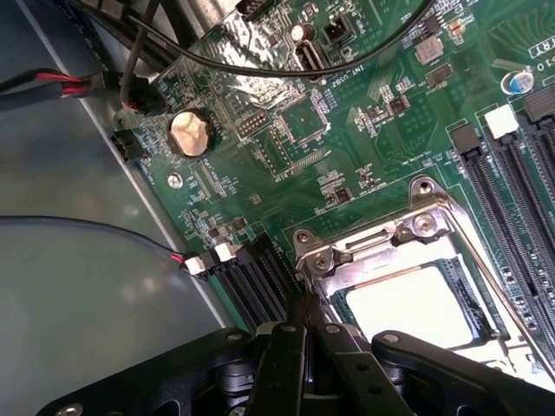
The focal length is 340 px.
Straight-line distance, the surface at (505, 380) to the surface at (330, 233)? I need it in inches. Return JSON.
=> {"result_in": 3.3}
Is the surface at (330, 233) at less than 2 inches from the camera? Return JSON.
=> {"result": false}
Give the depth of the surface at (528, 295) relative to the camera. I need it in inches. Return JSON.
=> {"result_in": 5.1}
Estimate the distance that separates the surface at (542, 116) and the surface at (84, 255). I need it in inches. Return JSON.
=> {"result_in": 6.6}
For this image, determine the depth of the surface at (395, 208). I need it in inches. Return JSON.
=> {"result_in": 5.5}
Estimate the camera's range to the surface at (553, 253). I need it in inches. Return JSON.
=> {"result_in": 4.8}
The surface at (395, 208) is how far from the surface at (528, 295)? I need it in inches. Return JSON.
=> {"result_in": 2.3}
